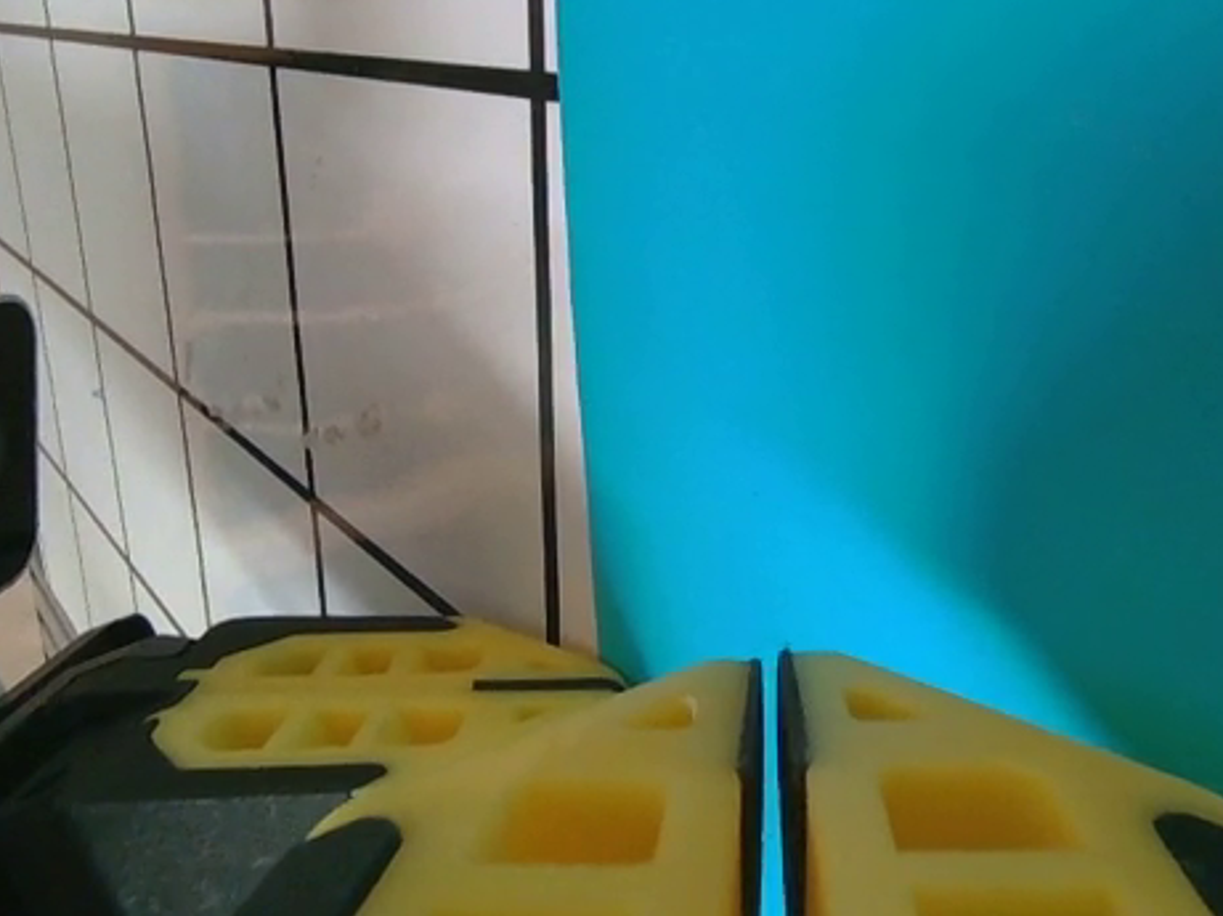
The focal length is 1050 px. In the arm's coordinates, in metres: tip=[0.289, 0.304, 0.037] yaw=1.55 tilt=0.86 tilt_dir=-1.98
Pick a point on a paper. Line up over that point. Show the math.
Paper: pixel (964, 152)
Going straight down, the gripper lands at: (945, 619)
Gap right in the picture ≈ 0.003 m
Gap up in the picture ≈ 0.048 m
Picture right, in the arm's axes = (cos(yaw), sin(yaw)) = (cos(1.55), sin(1.55)) = (0.021, 1.000)
Picture up, in the arm's axes = (-sin(yaw), cos(yaw)) = (-1.000, 0.021)
Move = gap right * picture right + gap up * picture up = 0.003 * (0.021, 1.000) + 0.048 * (-1.000, 0.021) = (-0.048, 0.004) m
Goal = tip + move = (0.289, 0.304) + (-0.048, 0.004) = (0.241, 0.308) m
Length of the move = sqrt((-0.048)^2 + 0.004^2) = 0.048 m
Lined up to begin with (within 0.02 m)? 0.048 >= 0.02, so no
